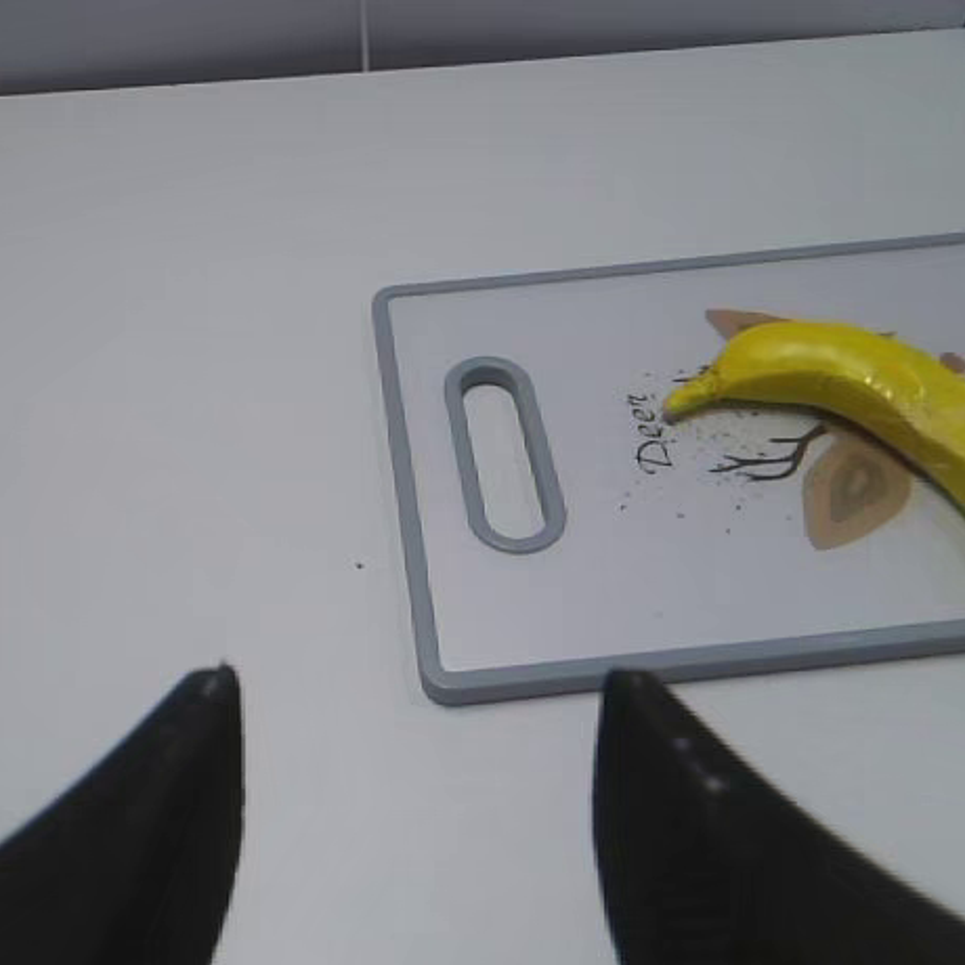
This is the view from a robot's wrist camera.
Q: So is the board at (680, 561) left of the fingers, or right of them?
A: right
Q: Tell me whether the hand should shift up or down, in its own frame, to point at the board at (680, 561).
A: down
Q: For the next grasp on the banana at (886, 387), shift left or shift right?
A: right
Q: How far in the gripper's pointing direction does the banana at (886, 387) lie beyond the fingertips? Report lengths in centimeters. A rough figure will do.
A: 30
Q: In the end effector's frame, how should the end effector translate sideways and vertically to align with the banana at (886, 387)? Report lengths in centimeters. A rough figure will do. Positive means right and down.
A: (19, 4)
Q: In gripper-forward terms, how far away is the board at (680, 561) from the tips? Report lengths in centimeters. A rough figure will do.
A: 26
